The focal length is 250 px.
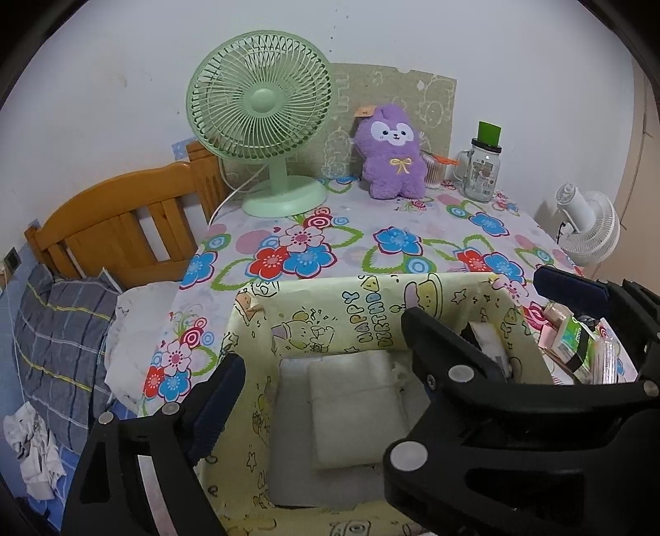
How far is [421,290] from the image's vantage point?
17.5cm

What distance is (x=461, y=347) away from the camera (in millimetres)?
69

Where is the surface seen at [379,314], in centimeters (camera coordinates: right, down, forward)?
(3.5, 2.0, 18.7)

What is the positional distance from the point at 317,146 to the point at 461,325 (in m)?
0.508

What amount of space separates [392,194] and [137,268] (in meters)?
0.772

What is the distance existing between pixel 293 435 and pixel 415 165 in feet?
1.617

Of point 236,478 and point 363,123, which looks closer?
point 236,478

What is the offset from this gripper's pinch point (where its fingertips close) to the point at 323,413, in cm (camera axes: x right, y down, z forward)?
(-0.6, 5.4, 3.4)

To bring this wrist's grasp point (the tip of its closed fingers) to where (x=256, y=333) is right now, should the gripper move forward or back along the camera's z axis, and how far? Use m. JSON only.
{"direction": "forward", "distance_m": 0.040}

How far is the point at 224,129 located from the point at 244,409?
0.346 meters

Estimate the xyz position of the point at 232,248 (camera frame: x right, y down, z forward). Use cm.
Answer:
(-15.8, -6.3, 37.5)

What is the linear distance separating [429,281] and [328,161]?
1.607ft

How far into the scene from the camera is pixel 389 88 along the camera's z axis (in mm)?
431

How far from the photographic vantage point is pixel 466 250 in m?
0.358

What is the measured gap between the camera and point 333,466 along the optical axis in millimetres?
145

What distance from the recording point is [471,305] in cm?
18.7

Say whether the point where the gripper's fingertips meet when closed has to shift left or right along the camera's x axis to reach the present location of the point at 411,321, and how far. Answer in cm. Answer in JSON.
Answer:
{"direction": "right", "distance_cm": 3.1}

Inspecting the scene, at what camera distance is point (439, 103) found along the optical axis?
17.80 inches

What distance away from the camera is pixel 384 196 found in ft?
1.551

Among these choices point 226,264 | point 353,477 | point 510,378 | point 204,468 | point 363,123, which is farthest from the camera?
point 363,123

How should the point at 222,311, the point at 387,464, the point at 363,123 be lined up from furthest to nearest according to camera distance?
the point at 363,123
the point at 222,311
the point at 387,464

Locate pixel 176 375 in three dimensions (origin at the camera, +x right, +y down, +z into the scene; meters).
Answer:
(-0.164, 0.092, 0.218)

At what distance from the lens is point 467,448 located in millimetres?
42

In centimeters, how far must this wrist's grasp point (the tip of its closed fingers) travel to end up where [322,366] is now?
6.9

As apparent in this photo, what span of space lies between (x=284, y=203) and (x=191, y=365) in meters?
0.321

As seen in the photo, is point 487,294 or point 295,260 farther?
point 295,260

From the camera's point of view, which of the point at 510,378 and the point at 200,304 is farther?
the point at 200,304
